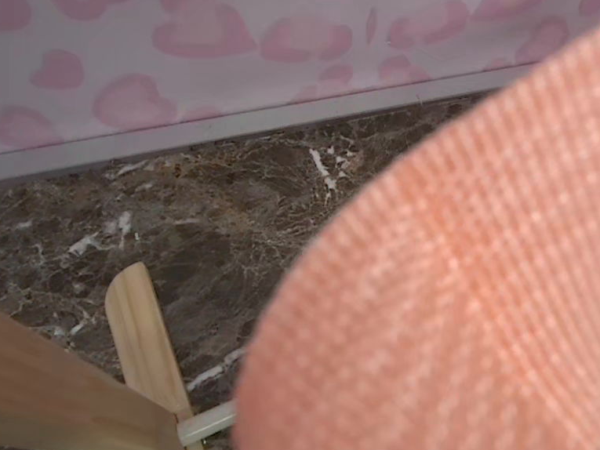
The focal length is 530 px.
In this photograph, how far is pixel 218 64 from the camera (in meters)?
0.436

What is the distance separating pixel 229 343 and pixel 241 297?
3.1cm

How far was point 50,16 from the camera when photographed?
37.4 cm

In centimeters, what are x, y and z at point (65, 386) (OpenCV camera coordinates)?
(-6.7, 4.6, 18.2)

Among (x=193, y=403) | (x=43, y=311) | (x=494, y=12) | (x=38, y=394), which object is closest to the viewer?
(x=38, y=394)

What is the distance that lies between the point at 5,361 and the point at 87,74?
0.312 metres

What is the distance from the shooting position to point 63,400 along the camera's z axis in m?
0.176

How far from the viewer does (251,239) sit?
0.416m

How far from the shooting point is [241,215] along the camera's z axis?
424mm

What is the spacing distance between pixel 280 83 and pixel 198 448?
0.273 m

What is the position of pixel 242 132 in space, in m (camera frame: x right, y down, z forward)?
(-0.042, -0.072, 0.454)

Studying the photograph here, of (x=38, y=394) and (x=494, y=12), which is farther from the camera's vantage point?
(x=494, y=12)

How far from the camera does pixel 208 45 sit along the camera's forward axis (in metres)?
0.416

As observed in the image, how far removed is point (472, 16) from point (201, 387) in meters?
0.352

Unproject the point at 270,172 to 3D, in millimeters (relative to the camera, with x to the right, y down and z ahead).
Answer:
(-20, -40, 440)

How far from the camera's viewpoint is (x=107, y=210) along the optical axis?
0.428 m

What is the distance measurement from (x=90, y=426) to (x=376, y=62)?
365 millimetres

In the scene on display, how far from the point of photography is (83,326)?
1.287 ft

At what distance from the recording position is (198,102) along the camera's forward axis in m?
0.465

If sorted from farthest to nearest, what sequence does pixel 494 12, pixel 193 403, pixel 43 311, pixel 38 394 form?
pixel 494 12 → pixel 43 311 → pixel 193 403 → pixel 38 394

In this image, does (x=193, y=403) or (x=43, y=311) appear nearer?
(x=193, y=403)

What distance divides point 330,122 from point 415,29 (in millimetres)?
105
